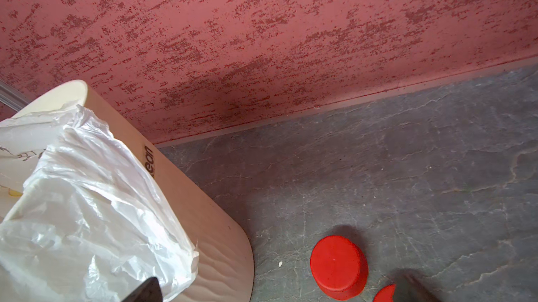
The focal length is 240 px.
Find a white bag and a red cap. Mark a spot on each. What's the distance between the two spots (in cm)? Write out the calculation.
White bag: pixel (90, 233), depth ≈ 14.9 cm
Red cap: pixel (337, 257), depth ≈ 30.2 cm
Gap across the image ≈ 20.7 cm
Depth gap = 30.2 - 14.9 = 15.3 cm
Straight-line distance = sqrt(gap across the image^2 + depth gap^2) = sqrt(20.7^2 + 15.3^2) = 25.7 cm
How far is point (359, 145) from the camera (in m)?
0.411
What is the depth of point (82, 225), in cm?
14.6
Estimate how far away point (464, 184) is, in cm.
31.3
